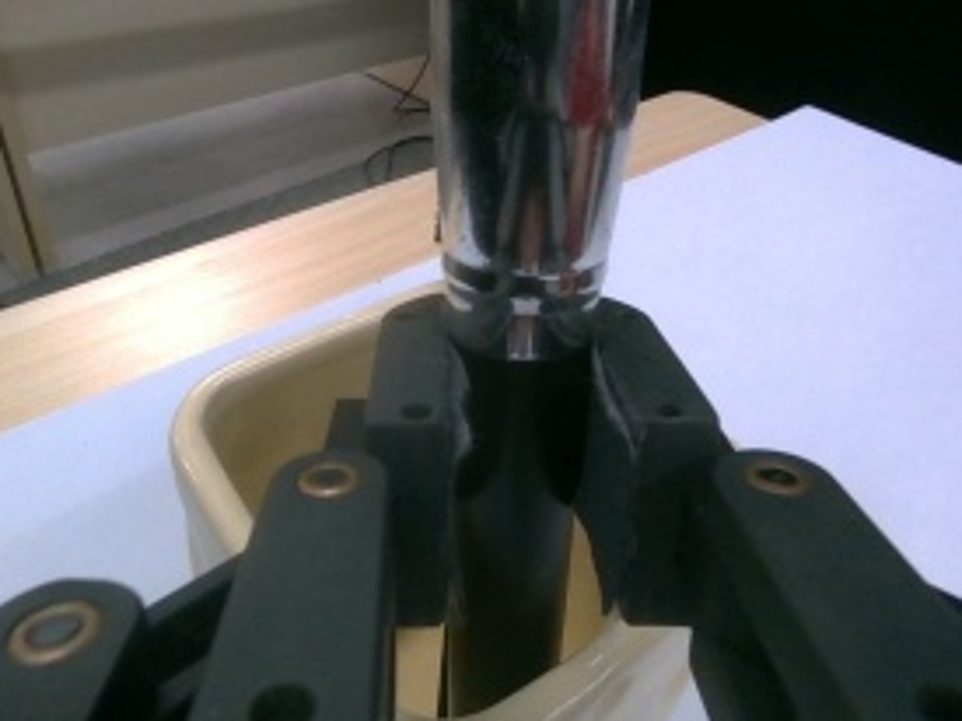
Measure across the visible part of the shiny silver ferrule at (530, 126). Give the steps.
Physical size ≈ 2.0 cm
Opposite edges: (435, 126), (631, 126)
Apparent size = 631 - 435 = 196 px
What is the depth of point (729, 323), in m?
0.341
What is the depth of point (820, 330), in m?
0.342
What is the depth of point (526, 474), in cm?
9.2
